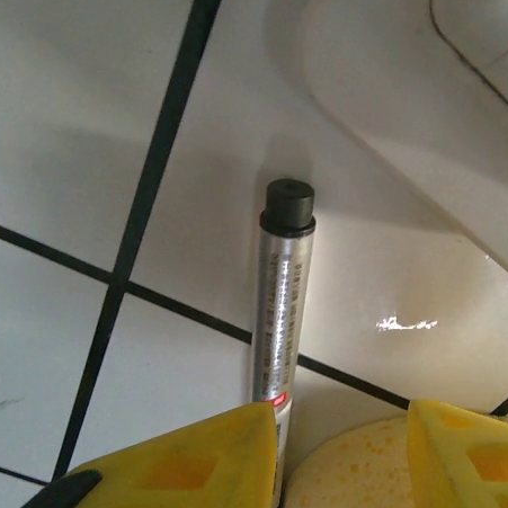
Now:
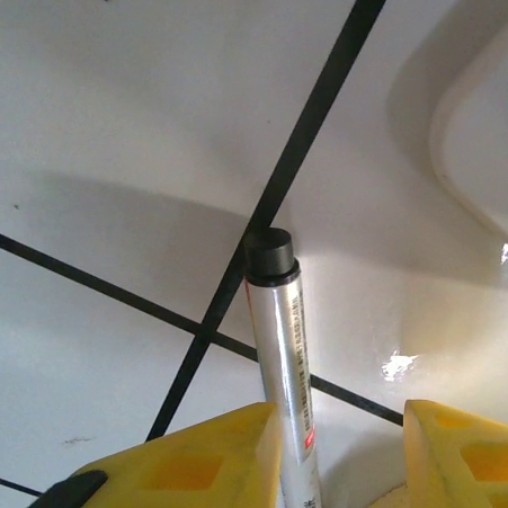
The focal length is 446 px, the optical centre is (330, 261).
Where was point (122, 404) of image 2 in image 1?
[48, 363]
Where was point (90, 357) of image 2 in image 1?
[10, 313]
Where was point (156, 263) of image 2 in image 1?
[60, 209]
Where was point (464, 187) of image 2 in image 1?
[331, 107]
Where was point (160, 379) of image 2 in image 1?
[82, 334]
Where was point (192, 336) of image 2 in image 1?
[105, 286]
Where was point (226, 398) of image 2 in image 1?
[149, 353]
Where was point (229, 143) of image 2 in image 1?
[114, 78]
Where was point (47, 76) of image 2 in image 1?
out of view
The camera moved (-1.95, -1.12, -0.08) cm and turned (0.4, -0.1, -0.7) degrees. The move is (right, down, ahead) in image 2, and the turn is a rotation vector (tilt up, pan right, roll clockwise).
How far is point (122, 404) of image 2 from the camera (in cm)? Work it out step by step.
Match in image 1: (48, 363)
Lens distortion: small
Without the rotation = (48, 363) rotated by (-0.4, 0.1, 0.7) degrees = (47, 363)
Parallax in x = 47 - 122 = -75 px
Pixels from centre = 47 - 330 = -283 px
Depth = (focal length · move right - pixels from centre · move ahead) / parallax = (446 · (-1.95) - (-283) · (-0.08)) / (-75) = (-869.7 - 22.64) / (-75) = -892.34 / (-75) = 11.9 cm
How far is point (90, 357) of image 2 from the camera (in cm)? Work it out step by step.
Match in image 1: (10, 313)
Lens distortion: small
Without the rotation = (10, 313) rotated by (-0.4, 0.1, 0.7) degrees = (10, 312)
Parallax in x = 10 - 90 = -80 px
Pixels from centre = 10 - 330 = -320 px
Depth = (focal length · move right - pixels from centre · move ahead) / parallax = (446 · (-1.95) - (-320) · (-0.08)) / (-80) = (-869.7 - 25.6) / (-80) = -895.3 / (-80) = 11.2 cm
